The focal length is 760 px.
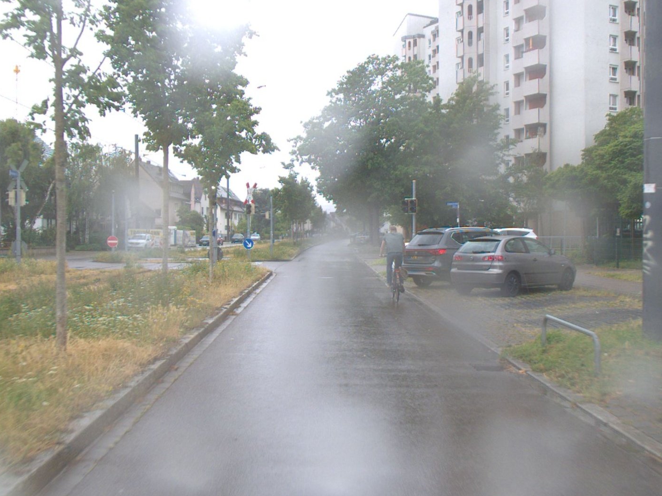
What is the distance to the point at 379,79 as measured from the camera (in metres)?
62.2

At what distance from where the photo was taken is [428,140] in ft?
183

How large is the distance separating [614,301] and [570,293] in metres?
2.09

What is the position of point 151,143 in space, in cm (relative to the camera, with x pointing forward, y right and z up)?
(1390, -326, 182)

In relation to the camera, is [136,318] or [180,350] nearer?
[180,350]

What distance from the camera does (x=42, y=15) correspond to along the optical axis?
803cm

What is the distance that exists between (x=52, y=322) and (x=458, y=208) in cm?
4220

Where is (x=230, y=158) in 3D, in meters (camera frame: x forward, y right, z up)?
(20.20, -2.67, 2.25)

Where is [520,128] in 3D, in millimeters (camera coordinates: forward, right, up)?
(76126, 19015, 11424)

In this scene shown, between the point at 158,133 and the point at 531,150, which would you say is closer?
the point at 158,133

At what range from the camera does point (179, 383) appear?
25.5 ft

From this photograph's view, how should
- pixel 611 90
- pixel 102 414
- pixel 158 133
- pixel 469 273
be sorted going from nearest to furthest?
pixel 102 414, pixel 158 133, pixel 469 273, pixel 611 90

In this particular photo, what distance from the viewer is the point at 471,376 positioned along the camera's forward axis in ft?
27.9

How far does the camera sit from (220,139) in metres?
19.0

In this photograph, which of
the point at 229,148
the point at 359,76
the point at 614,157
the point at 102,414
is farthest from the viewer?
the point at 359,76

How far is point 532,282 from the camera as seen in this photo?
19.1m

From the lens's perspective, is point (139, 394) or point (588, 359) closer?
point (139, 394)

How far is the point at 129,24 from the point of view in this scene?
8082 millimetres

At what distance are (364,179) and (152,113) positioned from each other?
4831 cm

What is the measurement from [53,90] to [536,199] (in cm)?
6729

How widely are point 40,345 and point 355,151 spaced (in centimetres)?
5882

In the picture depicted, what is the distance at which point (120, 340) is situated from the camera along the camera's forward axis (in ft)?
27.2

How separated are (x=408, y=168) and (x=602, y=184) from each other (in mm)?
25619
